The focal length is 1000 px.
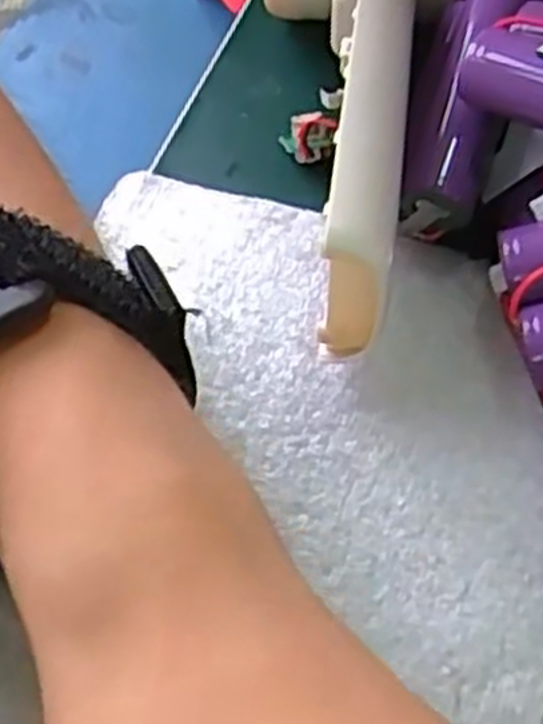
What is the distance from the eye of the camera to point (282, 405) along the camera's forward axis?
22.5 centimetres

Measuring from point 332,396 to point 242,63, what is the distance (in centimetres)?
11.7

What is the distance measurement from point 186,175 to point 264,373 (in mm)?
66

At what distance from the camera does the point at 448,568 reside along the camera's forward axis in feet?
0.665

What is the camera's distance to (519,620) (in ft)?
0.642

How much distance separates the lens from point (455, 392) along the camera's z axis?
0.221 meters

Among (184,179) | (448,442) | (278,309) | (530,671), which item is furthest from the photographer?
(184,179)

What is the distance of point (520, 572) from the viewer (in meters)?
0.200

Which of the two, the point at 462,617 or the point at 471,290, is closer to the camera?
the point at 462,617

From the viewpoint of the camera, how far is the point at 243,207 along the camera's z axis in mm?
255

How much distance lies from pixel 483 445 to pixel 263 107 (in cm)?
12.0

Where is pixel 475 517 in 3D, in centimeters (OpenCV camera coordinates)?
(4.2, 3.2, 20.7)

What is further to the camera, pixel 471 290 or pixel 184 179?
pixel 184 179

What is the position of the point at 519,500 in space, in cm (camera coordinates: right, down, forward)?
(5.1, 2.8, 20.7)

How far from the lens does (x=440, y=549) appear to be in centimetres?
20.5

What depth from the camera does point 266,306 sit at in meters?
0.238

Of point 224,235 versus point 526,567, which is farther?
point 224,235

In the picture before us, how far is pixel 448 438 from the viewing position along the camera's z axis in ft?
0.709

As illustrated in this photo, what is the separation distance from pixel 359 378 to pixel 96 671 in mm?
103

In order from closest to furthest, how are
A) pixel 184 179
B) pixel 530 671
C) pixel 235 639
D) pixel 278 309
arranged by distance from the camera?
pixel 235 639 < pixel 530 671 < pixel 278 309 < pixel 184 179

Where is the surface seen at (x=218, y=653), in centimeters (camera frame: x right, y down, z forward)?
(-0.7, 3.9, 13.8)

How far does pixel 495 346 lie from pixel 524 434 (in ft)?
0.075

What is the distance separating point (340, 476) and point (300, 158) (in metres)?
0.093
